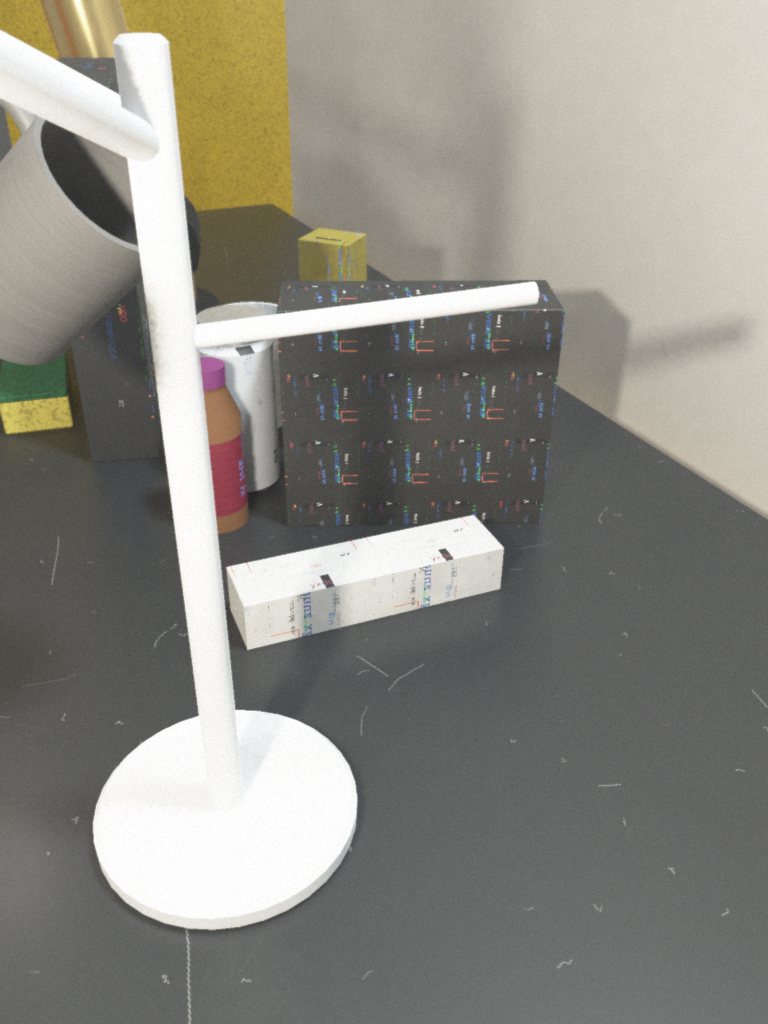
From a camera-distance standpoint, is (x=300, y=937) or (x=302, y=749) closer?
(x=300, y=937)

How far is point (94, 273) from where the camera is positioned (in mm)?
385

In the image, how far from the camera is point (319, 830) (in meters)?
0.45

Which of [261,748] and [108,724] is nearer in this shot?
[261,748]

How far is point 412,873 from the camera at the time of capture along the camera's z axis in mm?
445

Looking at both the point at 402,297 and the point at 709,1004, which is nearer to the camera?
the point at 709,1004

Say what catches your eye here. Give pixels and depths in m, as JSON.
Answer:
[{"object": "sponge", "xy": [36, 396], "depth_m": 0.823}]

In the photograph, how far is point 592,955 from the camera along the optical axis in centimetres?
40.9

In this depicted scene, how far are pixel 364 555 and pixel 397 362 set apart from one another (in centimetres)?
13.7

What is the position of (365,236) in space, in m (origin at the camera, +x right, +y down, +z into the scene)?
(-0.014, -0.213, 0.713)

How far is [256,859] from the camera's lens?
43.4 centimetres

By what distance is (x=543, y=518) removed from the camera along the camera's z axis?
0.72 m

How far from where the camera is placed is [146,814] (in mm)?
456

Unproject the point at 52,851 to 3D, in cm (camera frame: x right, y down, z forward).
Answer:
(-16.3, 16.6, 45.3)

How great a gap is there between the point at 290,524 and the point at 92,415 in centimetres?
20.3

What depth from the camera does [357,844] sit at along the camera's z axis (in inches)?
18.05

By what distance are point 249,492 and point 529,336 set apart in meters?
0.26

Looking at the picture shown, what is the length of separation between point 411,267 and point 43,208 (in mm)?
941
